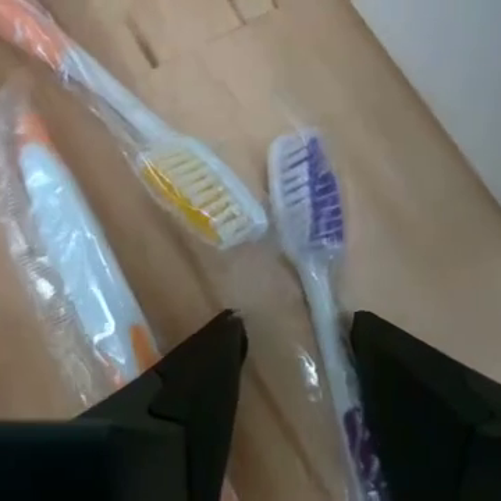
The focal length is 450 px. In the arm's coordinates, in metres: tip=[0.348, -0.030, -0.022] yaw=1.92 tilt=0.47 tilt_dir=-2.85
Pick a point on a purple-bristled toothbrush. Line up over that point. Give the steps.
Purple-bristled toothbrush: pixel (304, 188)
Going straight down, the gripper lands at: (297, 329)
Gap right in the image ≈ 0.001 m
Gap up in the image ≈ 0.031 m
Image right, in the arm's axes = (cos(yaw), sin(yaw)) = (cos(1.92), sin(1.92)) = (-0.342, 0.940)
Image up, in the arm's axes = (-sin(yaw), cos(yaw)) = (-0.940, -0.342)
Move = gap right × image right + gap up × image up = 0.001 × (-0.342, 0.940) + 0.031 × (-0.940, -0.342) = (-0.029, -0.010) m
Target = tip + move = (0.348, -0.030) + (-0.029, -0.010) = (0.319, -0.040) m
Length of the move = √((-0.029)² + (-0.010)²) = 0.031 m
Lined up before the move (within 0.02 m)? 0.031 ≥ 0.02, so no
